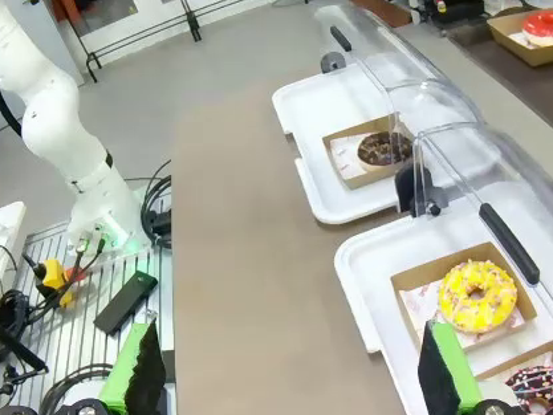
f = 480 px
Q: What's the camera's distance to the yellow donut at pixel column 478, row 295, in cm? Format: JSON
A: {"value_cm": 53.0}
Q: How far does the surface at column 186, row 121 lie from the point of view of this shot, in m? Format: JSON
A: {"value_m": 1.115}
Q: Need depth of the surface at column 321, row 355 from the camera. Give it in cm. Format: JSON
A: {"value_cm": 57.2}
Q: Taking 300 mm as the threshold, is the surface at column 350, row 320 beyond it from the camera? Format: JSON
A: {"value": true}
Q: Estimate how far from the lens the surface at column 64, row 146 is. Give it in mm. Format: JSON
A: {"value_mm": 874}
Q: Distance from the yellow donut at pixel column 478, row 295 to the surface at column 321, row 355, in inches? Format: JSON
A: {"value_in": 8.0}
